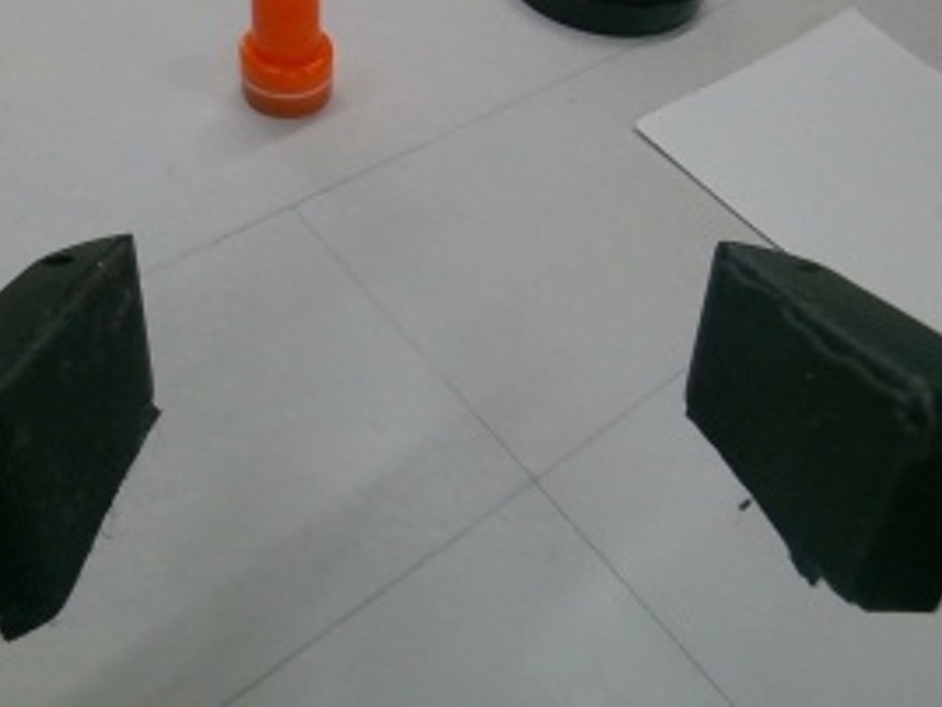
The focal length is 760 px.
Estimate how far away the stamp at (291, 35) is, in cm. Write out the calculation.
Real span ~ 2.3 cm
Edges: (243, 35), (327, 35)
Span in pixels = 327 - 243 = 84 px
Depth = focal length * real span / span in pixels = 760 * 2.3 / 84 = 20.8 cm
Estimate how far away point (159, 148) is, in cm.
20.1
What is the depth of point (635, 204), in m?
0.202
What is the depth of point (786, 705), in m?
0.136
